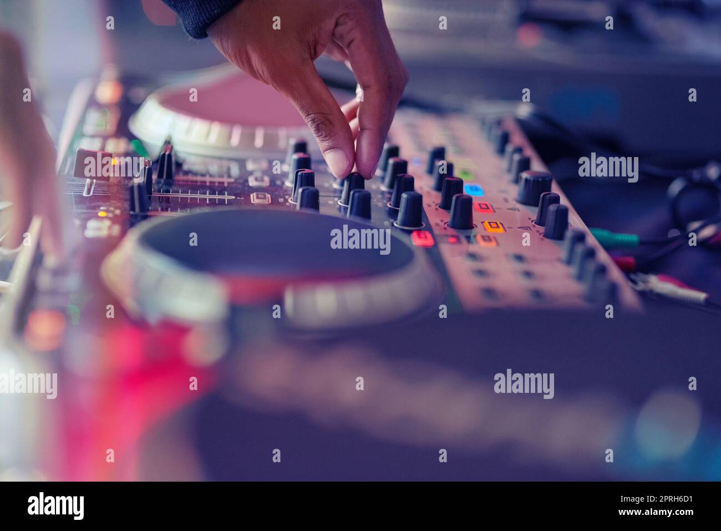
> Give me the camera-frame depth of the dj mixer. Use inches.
24.0 inches from the camera.
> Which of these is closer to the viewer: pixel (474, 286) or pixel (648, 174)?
I'd say pixel (474, 286).
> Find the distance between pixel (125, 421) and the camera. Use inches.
I'd estimate 19.9 inches.
